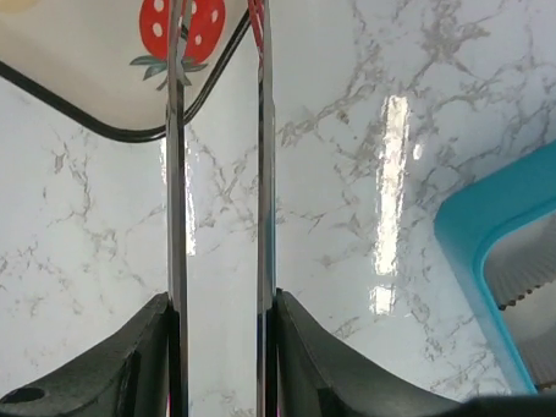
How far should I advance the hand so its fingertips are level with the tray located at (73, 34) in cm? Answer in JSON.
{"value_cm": 16.7}
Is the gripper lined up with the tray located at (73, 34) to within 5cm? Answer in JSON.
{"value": false}
